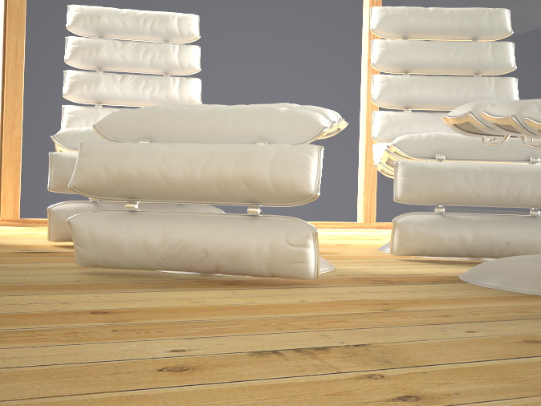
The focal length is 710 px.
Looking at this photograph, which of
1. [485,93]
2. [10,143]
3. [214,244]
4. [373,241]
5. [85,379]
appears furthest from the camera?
[10,143]

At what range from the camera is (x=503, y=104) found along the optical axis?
1.56 m

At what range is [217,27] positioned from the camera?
359 centimetres

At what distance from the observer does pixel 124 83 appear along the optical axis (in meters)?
2.90

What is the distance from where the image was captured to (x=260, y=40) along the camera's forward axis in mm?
3681

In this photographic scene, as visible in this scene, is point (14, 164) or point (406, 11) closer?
point (406, 11)

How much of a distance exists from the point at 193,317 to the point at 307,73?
284cm

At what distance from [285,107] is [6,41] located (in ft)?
6.32

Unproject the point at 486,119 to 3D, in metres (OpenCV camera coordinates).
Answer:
(0.48, -0.19, 1.60)

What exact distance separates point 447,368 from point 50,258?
4.33 ft

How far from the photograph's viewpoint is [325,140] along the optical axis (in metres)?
3.85

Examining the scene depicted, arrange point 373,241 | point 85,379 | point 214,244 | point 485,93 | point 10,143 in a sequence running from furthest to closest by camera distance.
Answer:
point 10,143 > point 373,241 > point 485,93 > point 214,244 > point 85,379

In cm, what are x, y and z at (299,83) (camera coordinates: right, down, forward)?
(16, -64, 378)

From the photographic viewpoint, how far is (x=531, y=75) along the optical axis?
440 cm

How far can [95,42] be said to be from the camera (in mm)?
2928

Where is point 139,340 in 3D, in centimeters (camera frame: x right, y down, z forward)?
(-17, 18, 93)

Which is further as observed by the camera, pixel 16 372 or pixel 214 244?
pixel 214 244

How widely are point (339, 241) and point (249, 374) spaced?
6.89 feet

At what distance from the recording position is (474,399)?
717mm

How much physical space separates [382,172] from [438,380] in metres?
1.86

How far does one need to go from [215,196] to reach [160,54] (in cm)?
161

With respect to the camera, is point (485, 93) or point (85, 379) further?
point (485, 93)

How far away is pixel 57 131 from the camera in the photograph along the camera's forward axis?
3290mm
